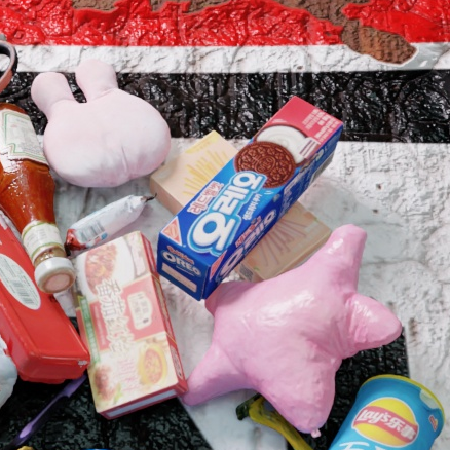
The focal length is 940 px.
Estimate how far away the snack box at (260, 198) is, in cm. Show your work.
Edge pixels: (307, 101), (174, 283)
True span: about 19.8 cm
Apparent span = sqrt((307 - 174)^2 + (283 - 101)^2) = 225 px
Distance from the camera = focal length * true span / apparent span = 940 * 19.8 / 225 = 82.7 cm
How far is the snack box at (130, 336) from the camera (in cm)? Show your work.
Edge pixels: (102, 244), (143, 408)
True span: about 14.5 cm
Apparent span = sqrt((143 - 102)^2 + (408 - 244)^2) = 169 px
Distance from the camera = focal length * true span / apparent span = 940 * 14.5 / 169 = 80.7 cm
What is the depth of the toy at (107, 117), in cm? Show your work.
Edge pixels: (42, 138), (171, 138)
True span: about 12.3 cm
Apparent span = 171 - 42 = 129 px
Distance from the camera = focal length * true span / apparent span = 940 * 12.3 / 129 = 89.6 cm
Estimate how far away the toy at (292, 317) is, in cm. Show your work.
Edge pixels: (213, 330), (402, 330)
True span: about 15.3 cm
Apparent span = 402 - 213 = 189 px
Distance from the camera = focal length * true span / apparent span = 940 * 15.3 / 189 = 76.1 cm
